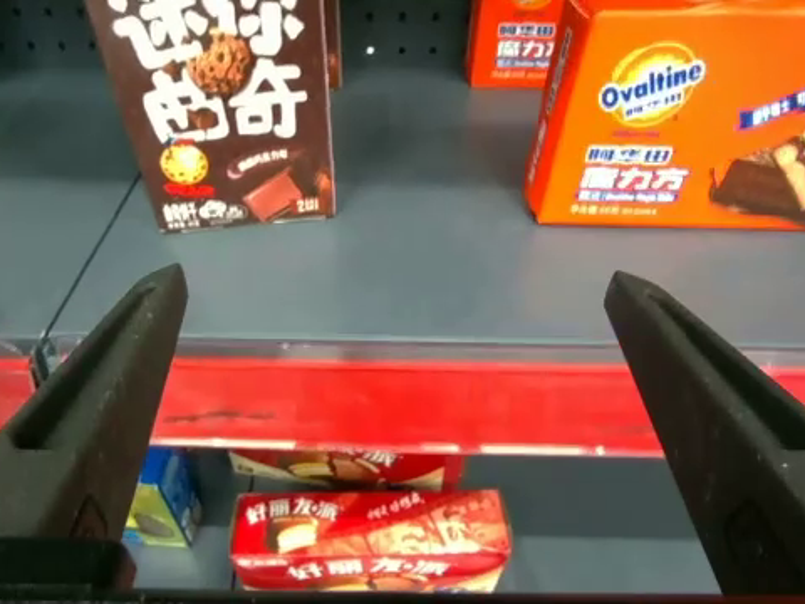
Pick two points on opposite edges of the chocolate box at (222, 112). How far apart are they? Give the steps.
Actual span ≈ 8.9 cm
Endpoints: (123, 116), (329, 108)
Apparent span = √((329 - 123)² + (116 - 108)²) = 206 px
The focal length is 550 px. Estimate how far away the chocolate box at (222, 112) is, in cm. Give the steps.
Depth = focal length × actual span / apparent span = 550 × 8.9 / 206 = 23.8 cm
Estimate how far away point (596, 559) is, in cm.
58.6
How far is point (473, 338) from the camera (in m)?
0.234
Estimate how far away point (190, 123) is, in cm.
24.1
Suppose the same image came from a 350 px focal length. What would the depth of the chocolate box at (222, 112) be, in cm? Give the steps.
Depth = focal length × actual span / apparent span = 350 × 8.9 / 206 = 15.1 cm
